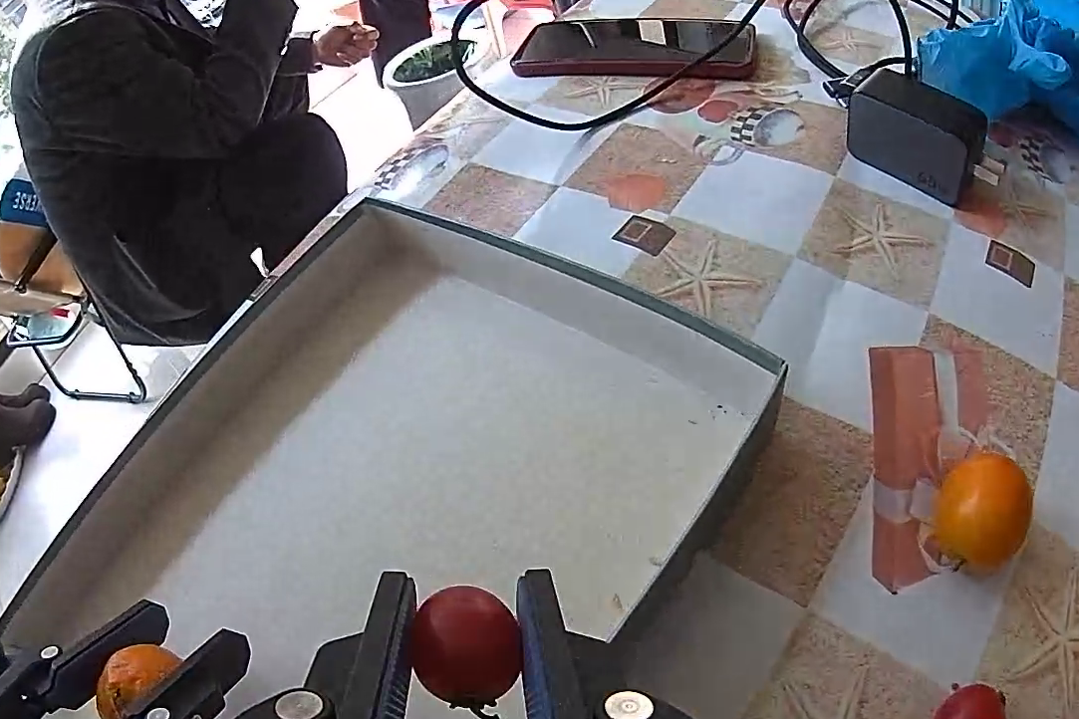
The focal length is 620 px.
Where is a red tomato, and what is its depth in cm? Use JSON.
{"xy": [463, 629], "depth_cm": 10.4}
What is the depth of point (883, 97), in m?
0.20
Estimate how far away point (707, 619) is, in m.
0.17
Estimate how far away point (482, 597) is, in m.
0.11
